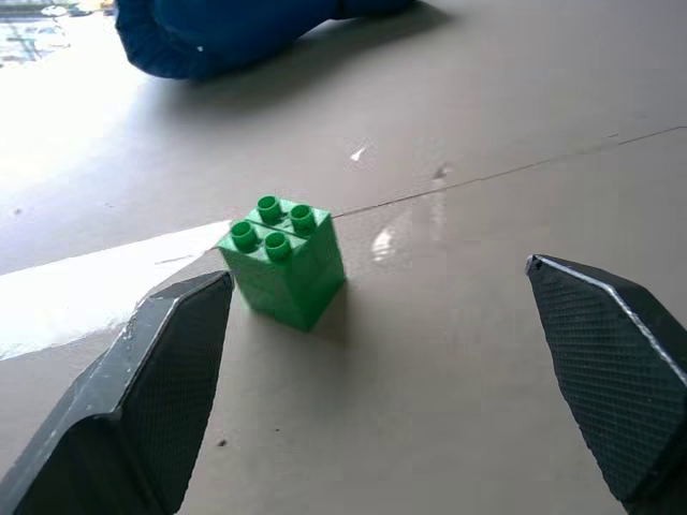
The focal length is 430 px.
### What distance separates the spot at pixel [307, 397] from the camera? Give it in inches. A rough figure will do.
6 inches

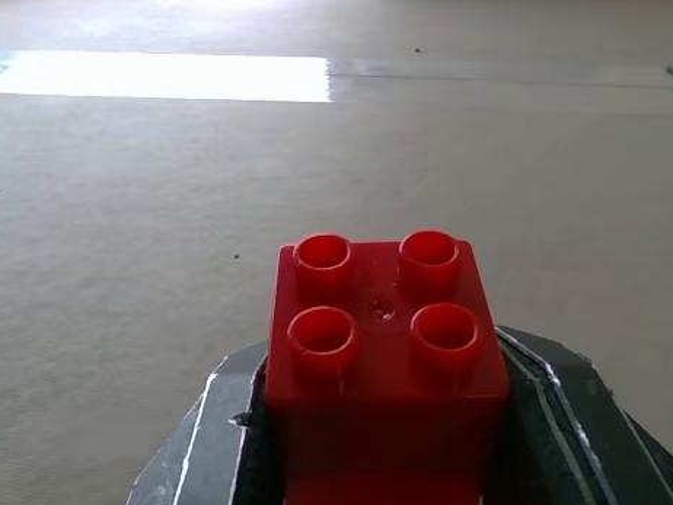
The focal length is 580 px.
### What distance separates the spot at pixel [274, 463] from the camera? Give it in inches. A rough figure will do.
3 inches

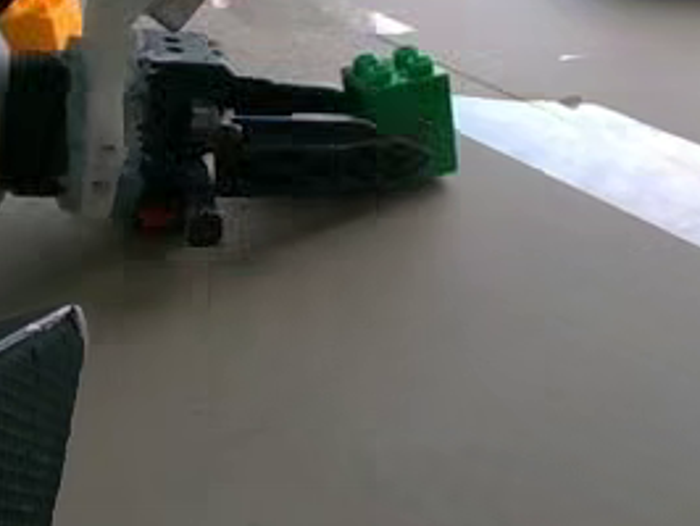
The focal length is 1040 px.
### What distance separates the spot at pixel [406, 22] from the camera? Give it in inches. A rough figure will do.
20 inches

